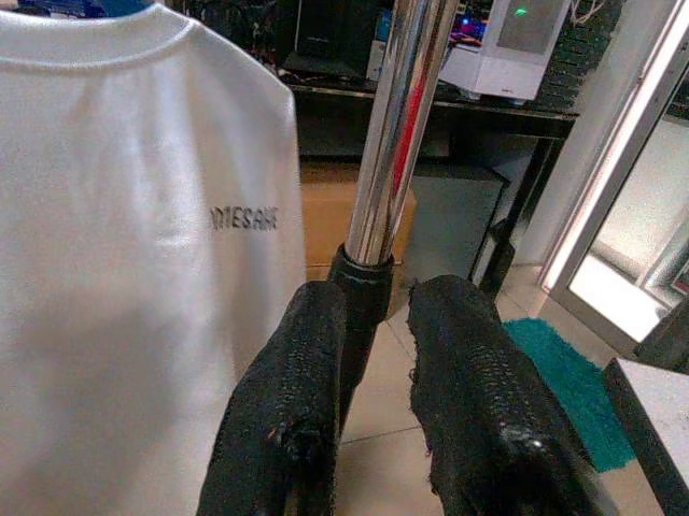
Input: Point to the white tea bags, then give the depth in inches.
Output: I don't see any white tea bags in this image.
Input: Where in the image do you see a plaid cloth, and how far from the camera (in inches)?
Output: I can't spot any plaid cloth.
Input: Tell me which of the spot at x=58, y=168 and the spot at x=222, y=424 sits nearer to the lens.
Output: the spot at x=222, y=424
